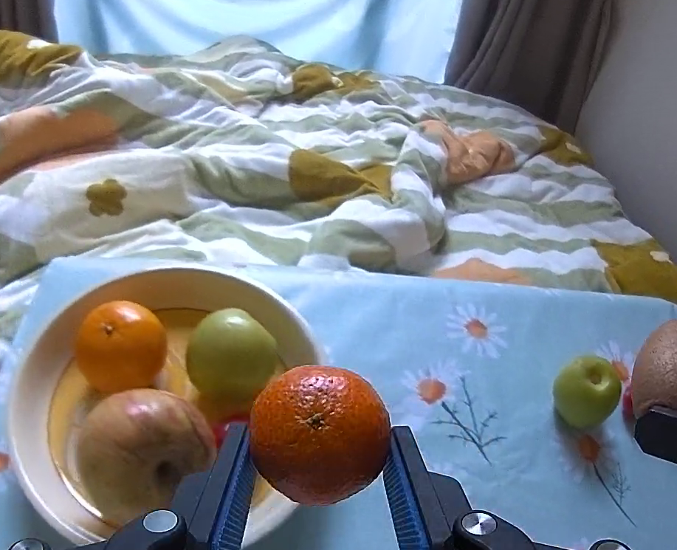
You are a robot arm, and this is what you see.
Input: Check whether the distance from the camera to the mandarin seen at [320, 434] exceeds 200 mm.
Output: no
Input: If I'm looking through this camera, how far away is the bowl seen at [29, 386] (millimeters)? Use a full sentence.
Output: In camera coordinates, the bowl seen at [29, 386] has a depth of 229 mm.
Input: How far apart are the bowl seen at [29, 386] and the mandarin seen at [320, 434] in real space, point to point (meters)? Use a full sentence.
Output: The distance separating the bowl seen at [29, 386] and the mandarin seen at [320, 434] is roughly 0.232 m.
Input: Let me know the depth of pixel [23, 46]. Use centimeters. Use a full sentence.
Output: Relative to the camera, pixel [23, 46] sits at a depth of 74.3 cm.
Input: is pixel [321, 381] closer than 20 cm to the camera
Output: yes
